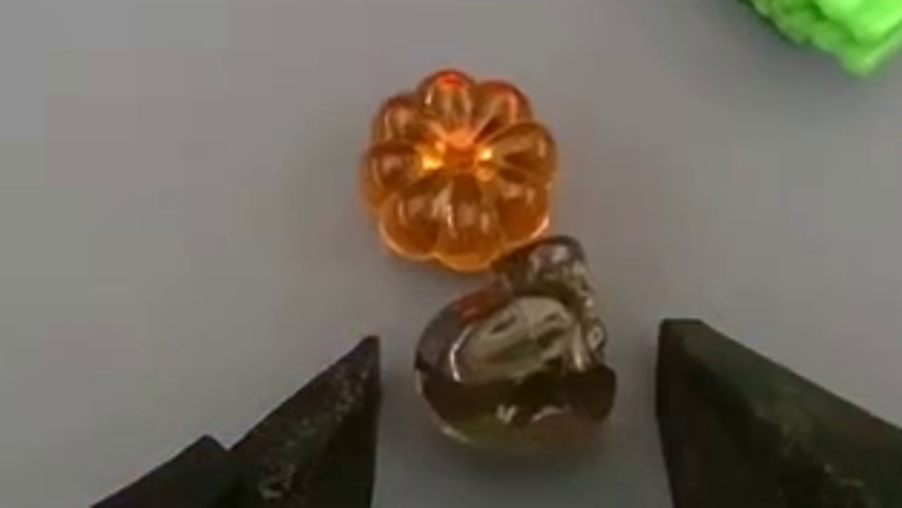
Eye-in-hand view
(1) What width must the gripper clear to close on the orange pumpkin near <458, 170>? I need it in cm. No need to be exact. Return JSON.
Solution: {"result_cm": 2}
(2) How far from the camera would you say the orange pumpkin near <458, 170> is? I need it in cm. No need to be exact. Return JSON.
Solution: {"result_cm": 11}
